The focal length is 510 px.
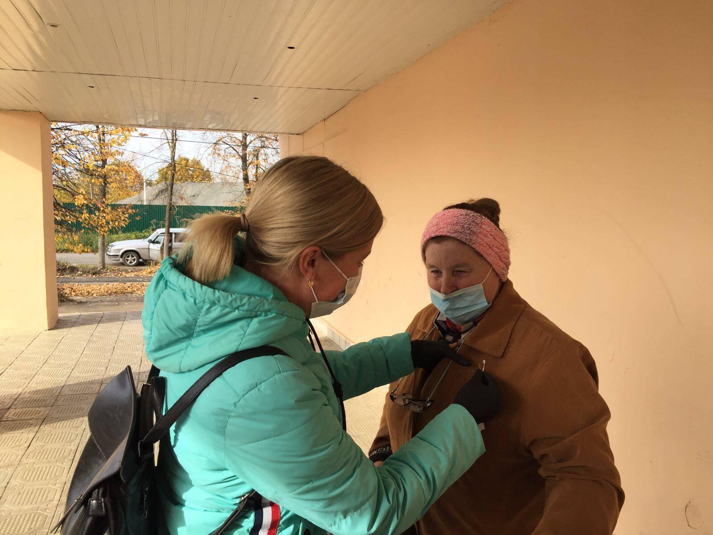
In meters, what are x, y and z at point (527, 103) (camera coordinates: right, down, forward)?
(1.06, -1.01, 3.17)

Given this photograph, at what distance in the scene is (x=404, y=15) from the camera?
367 centimetres

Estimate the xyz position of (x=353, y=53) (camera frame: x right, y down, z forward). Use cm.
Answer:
(-3, -192, 460)

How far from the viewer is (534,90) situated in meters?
3.09

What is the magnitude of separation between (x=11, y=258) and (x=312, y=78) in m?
5.52

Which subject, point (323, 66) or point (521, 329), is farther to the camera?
point (323, 66)

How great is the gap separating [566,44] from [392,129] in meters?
2.74

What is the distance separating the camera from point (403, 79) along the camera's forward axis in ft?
16.6

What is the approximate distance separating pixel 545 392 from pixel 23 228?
8402 millimetres

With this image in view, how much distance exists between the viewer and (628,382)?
2.51 m

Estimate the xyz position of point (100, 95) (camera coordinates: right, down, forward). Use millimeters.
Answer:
(-3141, -2111, 6293)

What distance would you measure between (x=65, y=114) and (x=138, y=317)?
12.4 feet

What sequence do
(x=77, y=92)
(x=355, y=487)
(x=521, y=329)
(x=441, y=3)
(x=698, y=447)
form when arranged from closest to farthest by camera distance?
(x=355, y=487), (x=521, y=329), (x=698, y=447), (x=441, y=3), (x=77, y=92)

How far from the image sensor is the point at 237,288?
1.12 metres

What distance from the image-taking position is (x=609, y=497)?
1255mm

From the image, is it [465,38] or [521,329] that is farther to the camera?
[465,38]

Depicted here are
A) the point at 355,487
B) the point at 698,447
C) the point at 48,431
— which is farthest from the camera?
the point at 48,431

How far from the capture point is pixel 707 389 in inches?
83.4

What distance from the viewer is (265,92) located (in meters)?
6.09

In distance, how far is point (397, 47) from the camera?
14.5ft

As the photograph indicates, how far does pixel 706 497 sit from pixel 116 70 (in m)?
5.78

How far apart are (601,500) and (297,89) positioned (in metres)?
5.56
